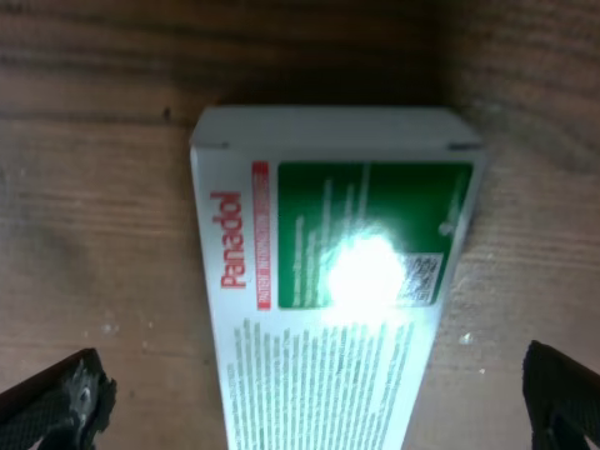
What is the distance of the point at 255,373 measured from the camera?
0.319ft

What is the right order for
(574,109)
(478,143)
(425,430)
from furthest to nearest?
1. (425,430)
2. (574,109)
3. (478,143)

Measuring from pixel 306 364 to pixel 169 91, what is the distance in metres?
0.07

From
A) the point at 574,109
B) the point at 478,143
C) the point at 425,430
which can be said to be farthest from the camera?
the point at 425,430

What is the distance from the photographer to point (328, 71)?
84 millimetres

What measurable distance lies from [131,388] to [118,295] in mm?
40

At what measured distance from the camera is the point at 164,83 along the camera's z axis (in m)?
0.08

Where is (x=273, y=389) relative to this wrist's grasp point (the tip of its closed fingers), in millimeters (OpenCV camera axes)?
(-6, 6, 6)

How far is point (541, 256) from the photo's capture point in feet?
0.37

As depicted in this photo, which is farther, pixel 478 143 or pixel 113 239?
pixel 113 239

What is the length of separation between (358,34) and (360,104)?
1.4 cm

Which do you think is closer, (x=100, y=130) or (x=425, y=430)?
(x=100, y=130)

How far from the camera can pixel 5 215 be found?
0.10m

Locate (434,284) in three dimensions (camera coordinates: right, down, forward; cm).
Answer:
(2.8, 1.2, 8.5)

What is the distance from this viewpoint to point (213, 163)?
6.8 cm

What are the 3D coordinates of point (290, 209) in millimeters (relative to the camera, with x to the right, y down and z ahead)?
(-2, -3, 73)

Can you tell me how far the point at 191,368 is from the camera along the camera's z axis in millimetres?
129

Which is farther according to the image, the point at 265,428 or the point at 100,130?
the point at 265,428

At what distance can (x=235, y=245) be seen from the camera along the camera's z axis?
7.7 cm

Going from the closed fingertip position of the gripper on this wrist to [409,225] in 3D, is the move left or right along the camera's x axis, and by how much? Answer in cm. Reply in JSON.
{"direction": "right", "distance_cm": 2.1}

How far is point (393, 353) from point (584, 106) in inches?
2.79

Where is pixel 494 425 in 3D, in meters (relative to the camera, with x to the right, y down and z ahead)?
(0.074, 0.077, 0.154)

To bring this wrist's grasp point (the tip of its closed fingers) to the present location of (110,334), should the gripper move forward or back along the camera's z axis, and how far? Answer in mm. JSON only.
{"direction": "forward", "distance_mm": 26}

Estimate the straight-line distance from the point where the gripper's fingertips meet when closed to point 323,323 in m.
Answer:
0.02

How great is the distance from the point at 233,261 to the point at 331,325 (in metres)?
0.03

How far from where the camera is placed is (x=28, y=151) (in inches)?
3.56
